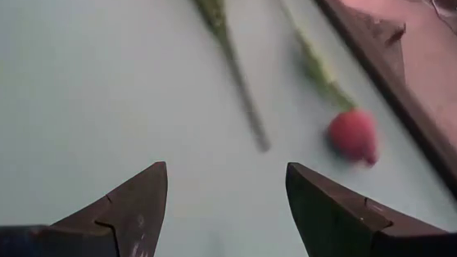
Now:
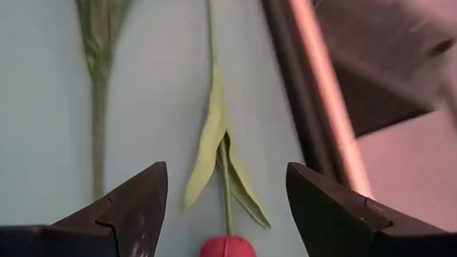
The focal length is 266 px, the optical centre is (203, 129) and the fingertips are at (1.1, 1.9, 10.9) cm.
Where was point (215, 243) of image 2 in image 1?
[344, 119]
